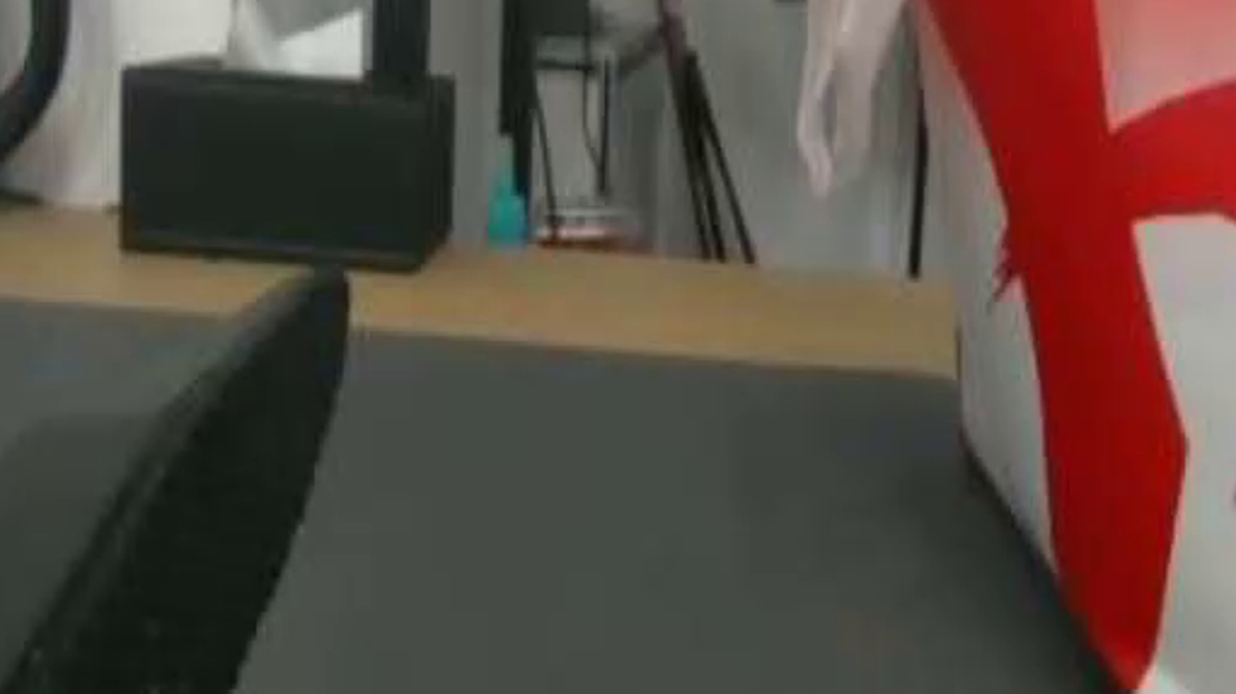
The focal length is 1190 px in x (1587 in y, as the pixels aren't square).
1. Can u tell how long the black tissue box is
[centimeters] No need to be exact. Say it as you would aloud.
Twenty-two centimetres.
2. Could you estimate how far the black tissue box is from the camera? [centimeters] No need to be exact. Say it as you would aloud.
Seventy-nine centimetres.
